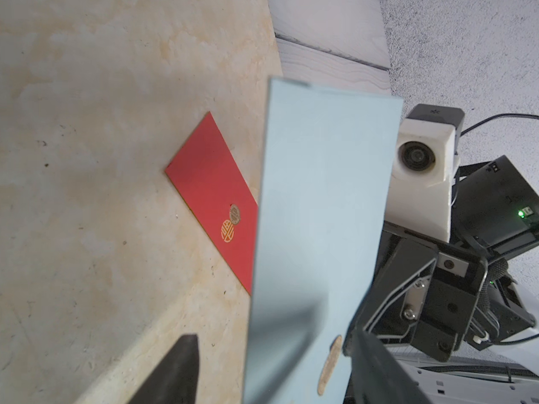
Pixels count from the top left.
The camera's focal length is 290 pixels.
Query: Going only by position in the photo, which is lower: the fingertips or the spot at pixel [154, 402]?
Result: The spot at pixel [154, 402].
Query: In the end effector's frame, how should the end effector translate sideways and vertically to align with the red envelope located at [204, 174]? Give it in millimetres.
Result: left: 73 and down: 53
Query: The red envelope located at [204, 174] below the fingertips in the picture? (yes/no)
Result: No.
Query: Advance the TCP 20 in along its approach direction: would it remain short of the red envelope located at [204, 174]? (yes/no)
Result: No.
